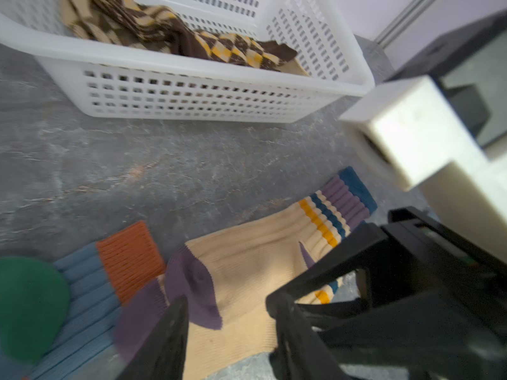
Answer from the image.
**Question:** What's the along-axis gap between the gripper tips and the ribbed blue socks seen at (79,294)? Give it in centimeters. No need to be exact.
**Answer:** 4 centimeters

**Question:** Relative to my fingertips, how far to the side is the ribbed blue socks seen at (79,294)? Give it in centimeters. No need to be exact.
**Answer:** 11 centimeters to the left

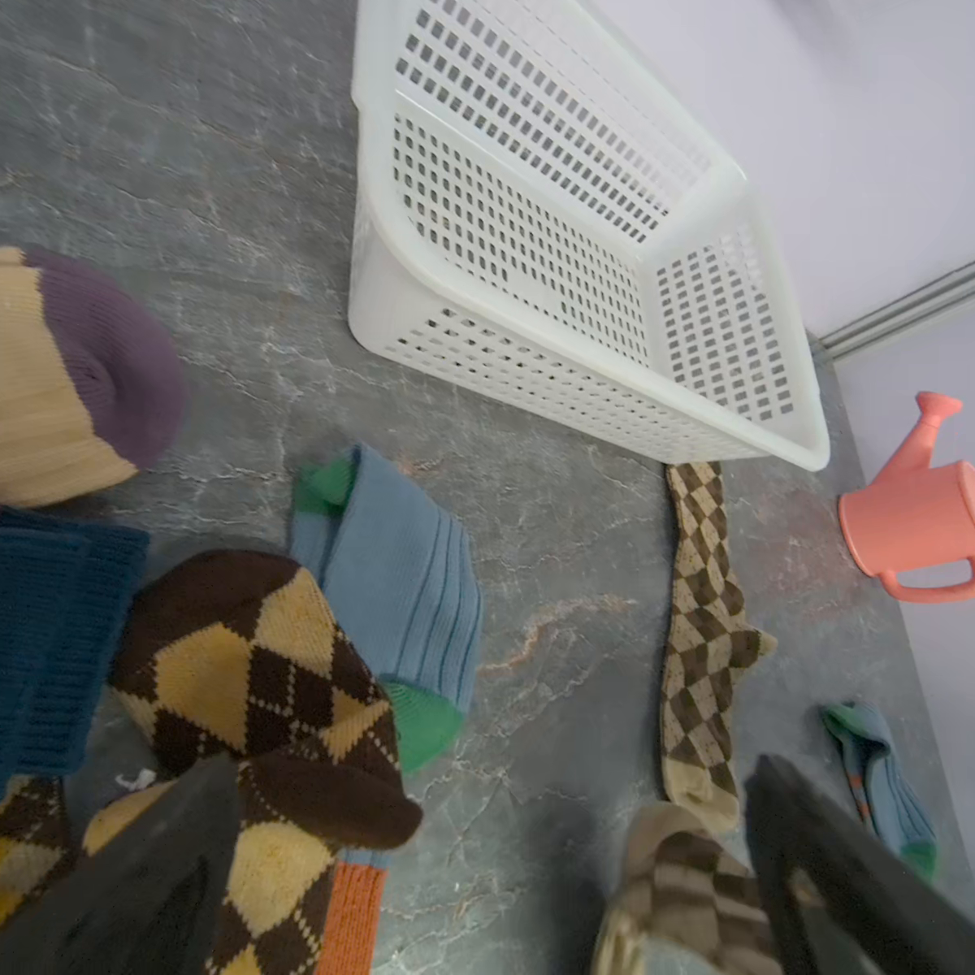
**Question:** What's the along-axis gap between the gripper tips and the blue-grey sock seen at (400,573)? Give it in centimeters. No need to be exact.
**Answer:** 14 centimeters

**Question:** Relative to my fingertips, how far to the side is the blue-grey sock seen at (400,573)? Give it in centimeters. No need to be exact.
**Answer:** 4 centimeters to the left

